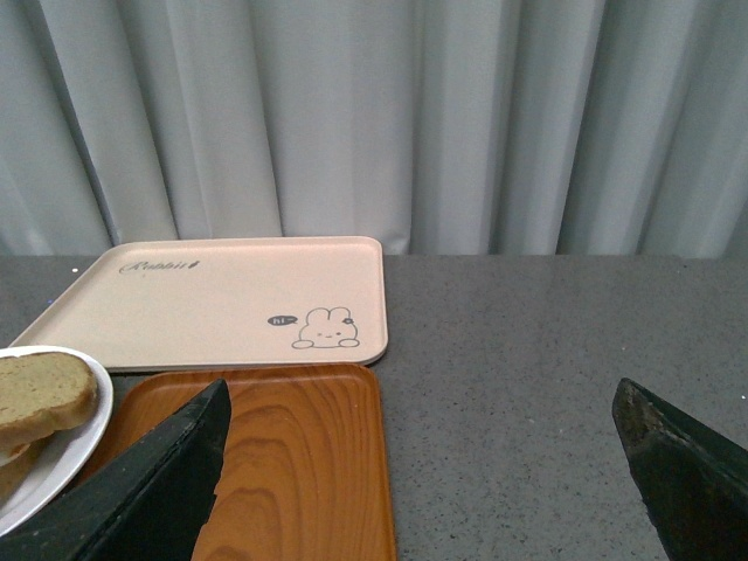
Please report the left/right offset of the plate @ column 68, row 449 from the gripper.
(A) 23.7 centimeters to the right
(B) 23.7 centimeters to the left
-> B
The plate @ column 68, row 449 is how far from the camera?
(A) 34.4 centimeters
(B) 16.2 centimeters
(C) 7.6 centimeters
(D) 3.6 centimeters
-> A
